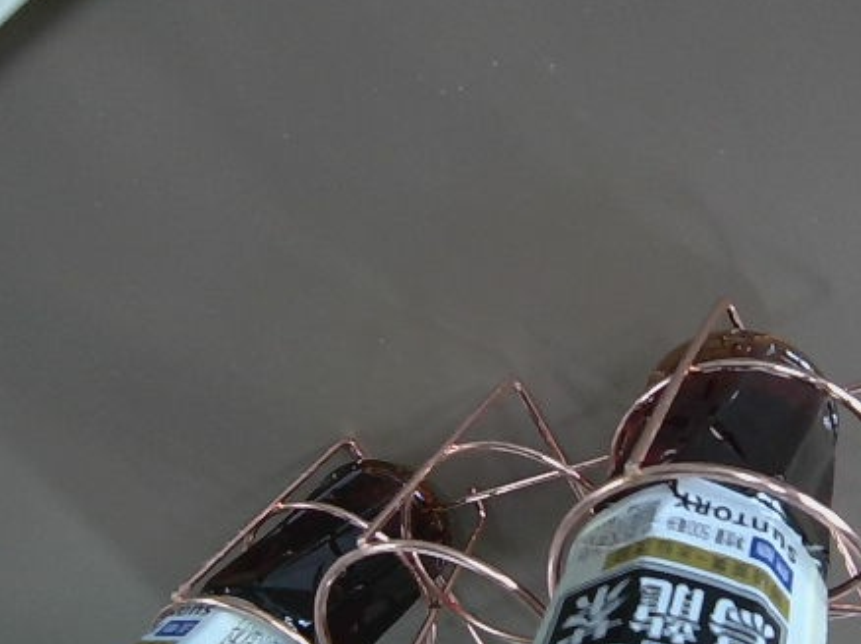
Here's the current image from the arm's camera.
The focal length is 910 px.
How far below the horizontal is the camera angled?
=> Roughly 57 degrees
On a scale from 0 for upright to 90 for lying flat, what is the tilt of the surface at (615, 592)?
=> Roughly 0 degrees
